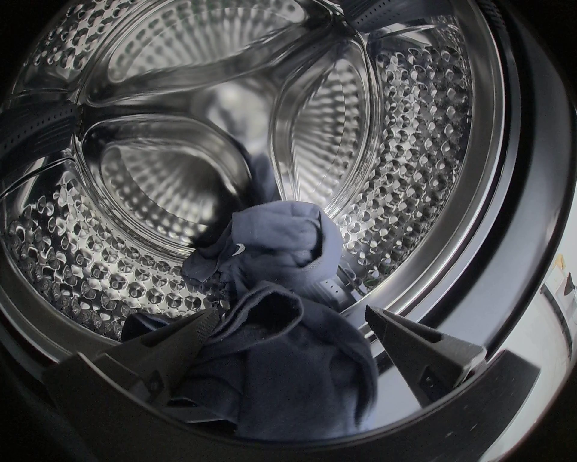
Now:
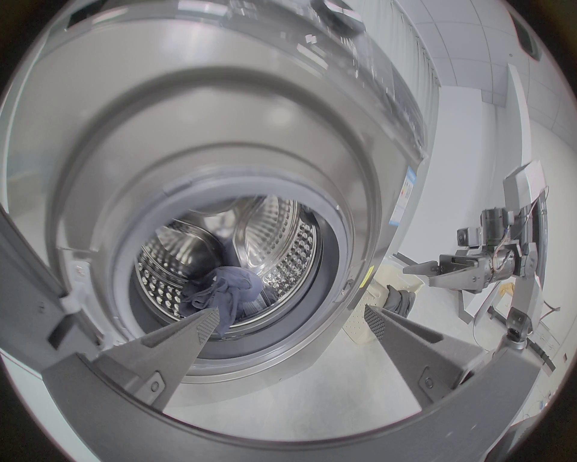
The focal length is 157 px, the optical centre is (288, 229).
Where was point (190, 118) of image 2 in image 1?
out of view
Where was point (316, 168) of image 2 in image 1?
out of view
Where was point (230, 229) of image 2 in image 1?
[263, 133]
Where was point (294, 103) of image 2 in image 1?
out of view
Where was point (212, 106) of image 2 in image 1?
out of view
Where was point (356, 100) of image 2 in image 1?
out of view
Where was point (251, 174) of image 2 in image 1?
out of view
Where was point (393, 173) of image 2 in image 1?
out of view
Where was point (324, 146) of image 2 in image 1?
out of view
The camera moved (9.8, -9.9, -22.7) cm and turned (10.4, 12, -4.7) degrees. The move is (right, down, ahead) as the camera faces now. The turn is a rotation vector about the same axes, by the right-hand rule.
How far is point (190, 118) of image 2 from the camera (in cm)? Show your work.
In image 1: out of view, so can't triangulate
Depth by eye ~ 8.2 cm
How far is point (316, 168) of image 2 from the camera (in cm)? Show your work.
In image 1: out of view, so can't triangulate
Depth by eye ~ 14.9 cm
